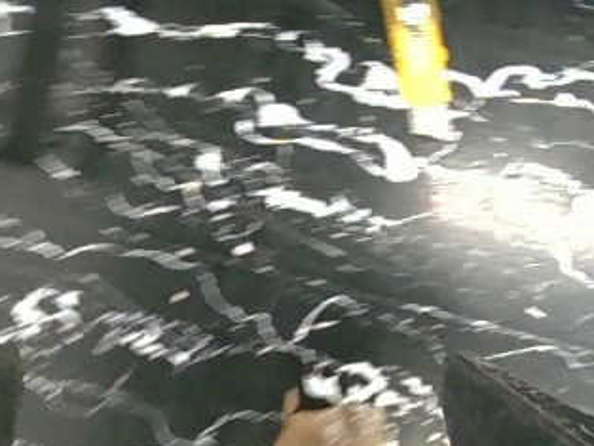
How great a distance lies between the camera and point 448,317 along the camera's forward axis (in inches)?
16.40

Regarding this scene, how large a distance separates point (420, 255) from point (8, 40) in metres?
0.292

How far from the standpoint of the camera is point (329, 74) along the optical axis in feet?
1.417

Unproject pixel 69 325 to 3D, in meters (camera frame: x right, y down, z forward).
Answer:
(-0.144, 0.065, 0.455)

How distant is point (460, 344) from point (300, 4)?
8.40 inches

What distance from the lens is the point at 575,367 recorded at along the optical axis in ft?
1.327

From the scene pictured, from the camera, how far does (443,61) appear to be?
421 millimetres

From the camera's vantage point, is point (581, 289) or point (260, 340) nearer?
point (581, 289)

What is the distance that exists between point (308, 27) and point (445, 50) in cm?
7.8

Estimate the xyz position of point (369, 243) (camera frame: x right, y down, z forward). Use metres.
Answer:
(0.040, 0.012, 0.425)

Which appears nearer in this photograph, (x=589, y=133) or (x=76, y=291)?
(x=589, y=133)

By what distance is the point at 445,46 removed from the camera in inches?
16.59

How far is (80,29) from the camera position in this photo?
18.08 inches

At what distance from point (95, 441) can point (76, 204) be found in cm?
15.0

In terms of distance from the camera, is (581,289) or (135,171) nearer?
(581,289)

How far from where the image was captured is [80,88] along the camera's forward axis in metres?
0.458

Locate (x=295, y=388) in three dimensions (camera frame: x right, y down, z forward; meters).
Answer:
(-0.002, 0.097, 0.429)

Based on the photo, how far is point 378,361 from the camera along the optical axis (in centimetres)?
42.2

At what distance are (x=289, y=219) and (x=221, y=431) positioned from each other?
0.438 feet

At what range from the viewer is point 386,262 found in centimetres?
42.3

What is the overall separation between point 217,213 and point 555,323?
0.199m
